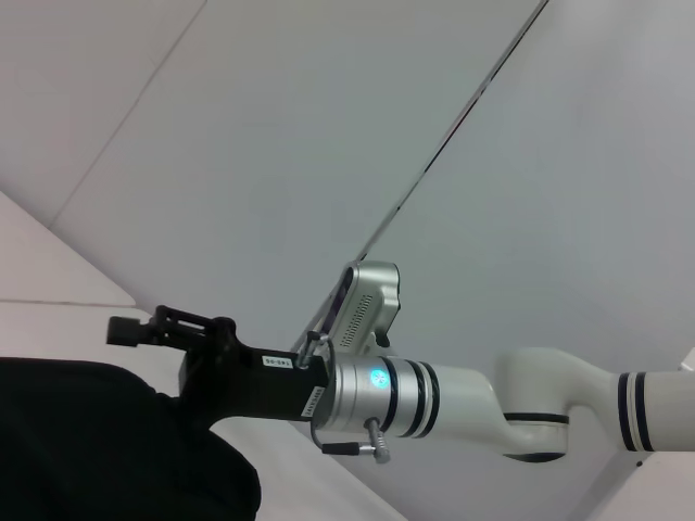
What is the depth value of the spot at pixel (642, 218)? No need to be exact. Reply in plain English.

Close to 795 millimeters.

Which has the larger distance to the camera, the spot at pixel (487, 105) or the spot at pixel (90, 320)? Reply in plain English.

The spot at pixel (487, 105) is the farther one.

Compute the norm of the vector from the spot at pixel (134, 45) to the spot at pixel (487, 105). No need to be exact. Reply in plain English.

~484 millimeters

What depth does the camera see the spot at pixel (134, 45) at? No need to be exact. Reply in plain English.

Depth: 915 millimeters.

